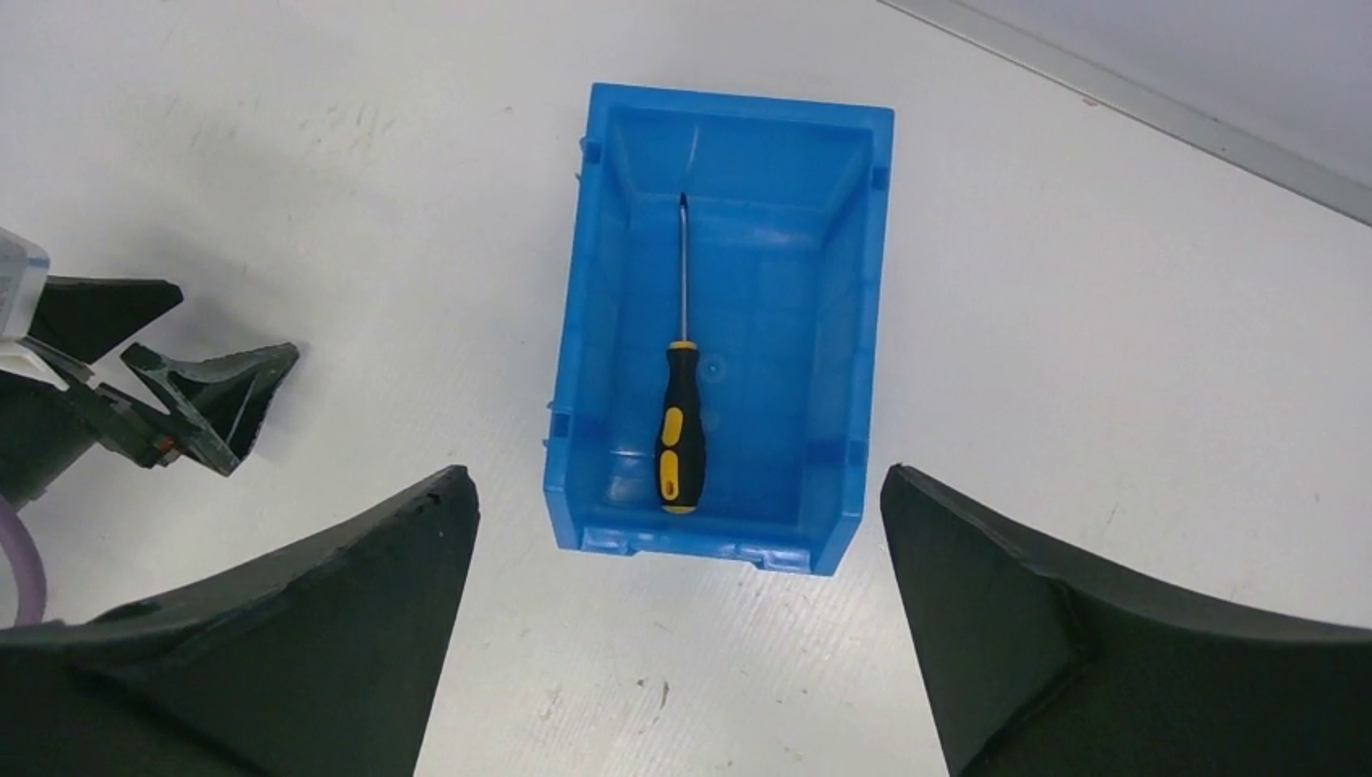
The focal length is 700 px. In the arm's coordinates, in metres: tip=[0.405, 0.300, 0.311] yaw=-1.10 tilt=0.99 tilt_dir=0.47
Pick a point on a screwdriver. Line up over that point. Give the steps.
Screwdriver: pixel (683, 433)
Where the gripper would land: (685, 472)
Gap right in the picture ≈ -0.002 m
Gap up in the picture ≈ 0.023 m
Picture right, in the arm's axes = (cos(yaw), sin(yaw)) = (cos(-1.10), sin(-1.10)) = (0.454, -0.891)
Picture up, in the arm's axes = (-sin(yaw), cos(yaw)) = (0.891, 0.454)
Move = gap right × picture right + gap up × picture up = -0.002 × (0.454, -0.891) + 0.023 × (0.891, 0.454) = (0.020, 0.012) m
Target = tip + move = (0.405, 0.300) + (0.020, 0.012) = (0.425, 0.312) m
Distance to move = √(0.020² + 0.012²) = 0.023 m
Lined up already (within 0.02 m)? 0.023 ≥ 0.02, so no
